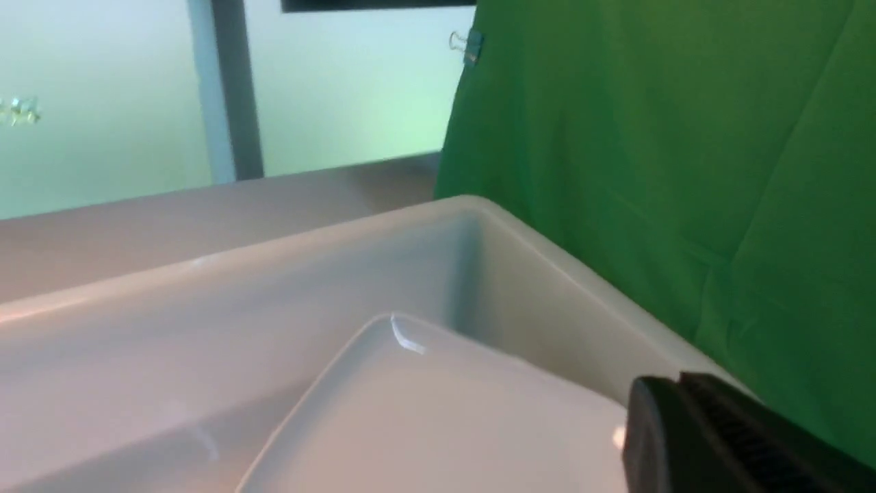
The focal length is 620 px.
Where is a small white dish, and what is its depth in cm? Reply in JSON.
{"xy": [427, 415], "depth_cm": 46.4}
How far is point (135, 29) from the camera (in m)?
1.270
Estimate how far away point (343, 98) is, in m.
1.430
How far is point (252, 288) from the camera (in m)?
0.455
